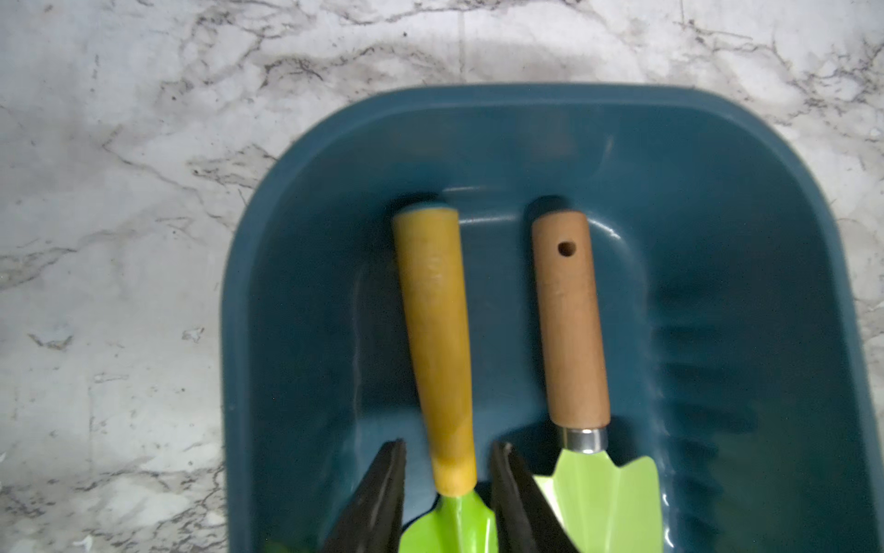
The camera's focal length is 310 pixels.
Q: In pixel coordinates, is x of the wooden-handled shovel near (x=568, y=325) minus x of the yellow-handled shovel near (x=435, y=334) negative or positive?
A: positive
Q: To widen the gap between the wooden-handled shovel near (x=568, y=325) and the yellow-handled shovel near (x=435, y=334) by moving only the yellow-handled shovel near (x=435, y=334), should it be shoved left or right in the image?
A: left
